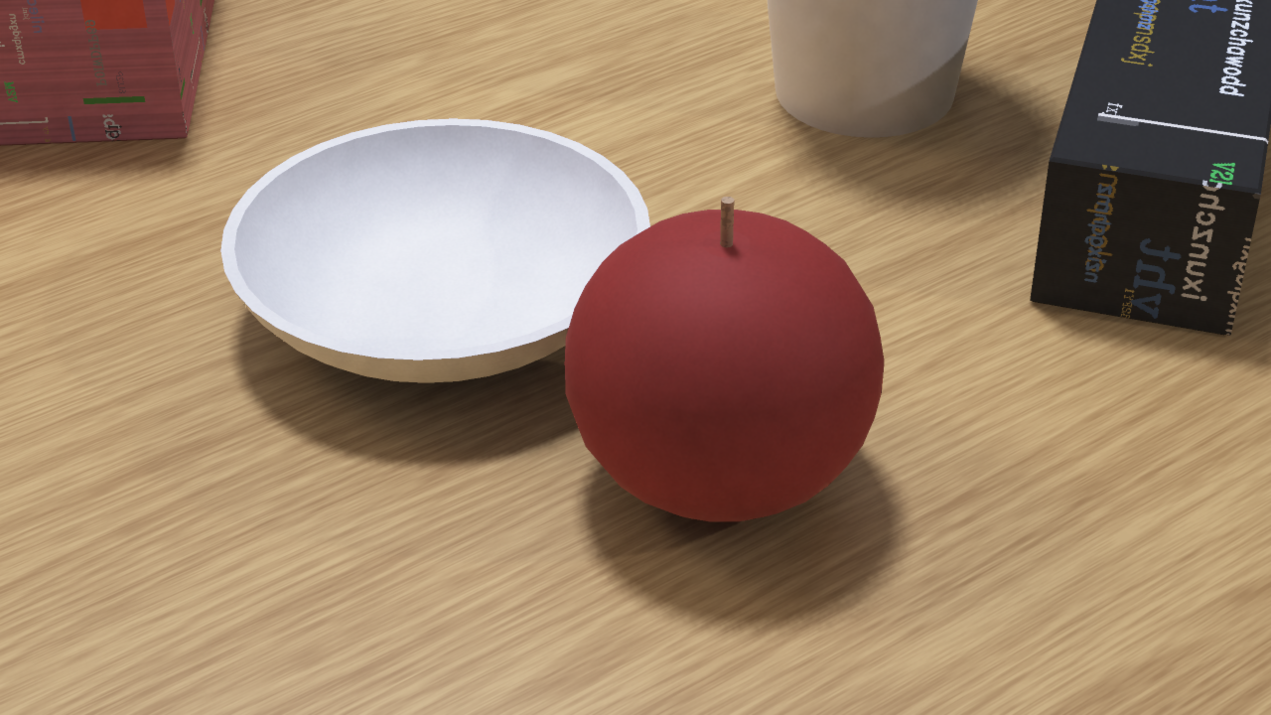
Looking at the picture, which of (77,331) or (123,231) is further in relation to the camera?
(123,231)

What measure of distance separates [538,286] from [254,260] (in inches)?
2.59

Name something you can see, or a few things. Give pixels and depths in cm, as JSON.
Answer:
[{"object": "bowl", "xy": [429, 246], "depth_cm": 49.9}]

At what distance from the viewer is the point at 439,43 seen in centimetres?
58.7

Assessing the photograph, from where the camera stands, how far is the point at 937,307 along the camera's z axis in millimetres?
486

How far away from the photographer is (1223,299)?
18.50 inches

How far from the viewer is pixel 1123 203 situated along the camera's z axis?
0.463 metres

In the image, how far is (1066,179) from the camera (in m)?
0.464

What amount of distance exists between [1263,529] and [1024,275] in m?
0.097

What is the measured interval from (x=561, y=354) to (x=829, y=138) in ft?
0.377

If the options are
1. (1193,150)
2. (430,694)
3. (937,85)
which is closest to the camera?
(430,694)

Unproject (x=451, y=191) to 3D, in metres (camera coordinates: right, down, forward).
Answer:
(-0.045, -0.041, 0.509)

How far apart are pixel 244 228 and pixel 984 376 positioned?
0.172 m

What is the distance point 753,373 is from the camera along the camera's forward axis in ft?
1.273

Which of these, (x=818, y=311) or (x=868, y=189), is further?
(x=868, y=189)

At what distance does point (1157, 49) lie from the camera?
50.1 centimetres

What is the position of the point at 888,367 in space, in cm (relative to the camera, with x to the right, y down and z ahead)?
(5.7, 0.2, 46.7)

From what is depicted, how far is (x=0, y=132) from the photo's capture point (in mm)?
541
